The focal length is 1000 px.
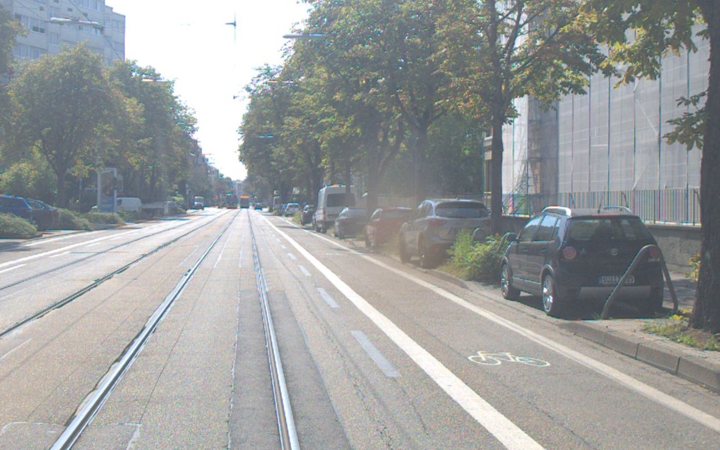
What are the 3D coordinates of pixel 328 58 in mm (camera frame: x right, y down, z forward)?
(-1165, -5960, 37373)

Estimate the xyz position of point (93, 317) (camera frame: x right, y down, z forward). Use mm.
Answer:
(-3441, 1137, 12686)

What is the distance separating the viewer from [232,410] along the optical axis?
730cm

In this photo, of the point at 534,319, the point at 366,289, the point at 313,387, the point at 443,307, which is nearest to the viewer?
the point at 313,387

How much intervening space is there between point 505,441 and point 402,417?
2.79 ft

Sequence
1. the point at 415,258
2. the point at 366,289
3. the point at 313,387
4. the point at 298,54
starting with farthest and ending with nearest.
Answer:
the point at 298,54, the point at 415,258, the point at 366,289, the point at 313,387

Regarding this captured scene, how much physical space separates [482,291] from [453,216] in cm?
629

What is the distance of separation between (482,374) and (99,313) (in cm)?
595

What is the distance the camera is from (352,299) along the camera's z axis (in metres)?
15.8

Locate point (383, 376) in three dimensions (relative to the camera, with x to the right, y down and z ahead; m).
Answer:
(0.21, 1.26, 8.79)

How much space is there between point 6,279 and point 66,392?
444 inches

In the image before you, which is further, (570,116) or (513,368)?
(570,116)

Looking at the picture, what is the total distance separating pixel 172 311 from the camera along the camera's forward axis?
44.5 ft

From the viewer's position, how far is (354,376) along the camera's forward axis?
887 centimetres

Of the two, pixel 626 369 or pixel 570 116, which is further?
pixel 570 116

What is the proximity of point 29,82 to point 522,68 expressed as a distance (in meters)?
46.6

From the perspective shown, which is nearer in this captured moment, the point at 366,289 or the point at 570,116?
the point at 366,289

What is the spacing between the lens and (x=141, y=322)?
12333mm

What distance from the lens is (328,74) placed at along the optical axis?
44273mm

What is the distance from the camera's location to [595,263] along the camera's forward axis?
14692mm

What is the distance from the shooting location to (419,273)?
22.0 metres

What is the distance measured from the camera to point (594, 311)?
1518 cm

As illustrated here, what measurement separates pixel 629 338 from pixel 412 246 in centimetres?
1326
